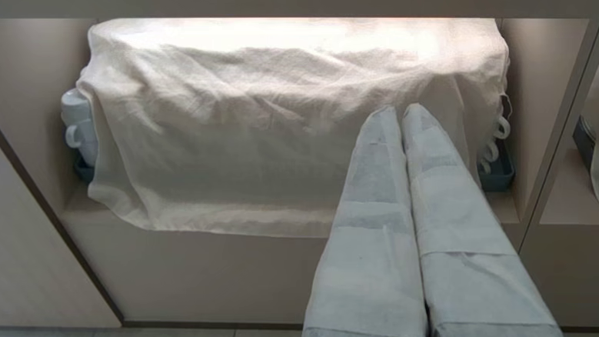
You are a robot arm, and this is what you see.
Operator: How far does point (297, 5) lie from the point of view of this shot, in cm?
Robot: 57.2 centimetres
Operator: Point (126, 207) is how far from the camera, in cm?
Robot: 92.0 centimetres
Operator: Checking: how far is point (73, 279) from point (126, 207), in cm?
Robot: 25.3 centimetres
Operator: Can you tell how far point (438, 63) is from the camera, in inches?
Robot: 31.3 inches
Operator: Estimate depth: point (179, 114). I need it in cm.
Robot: 86.6 centimetres
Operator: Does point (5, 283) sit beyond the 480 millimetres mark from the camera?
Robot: yep
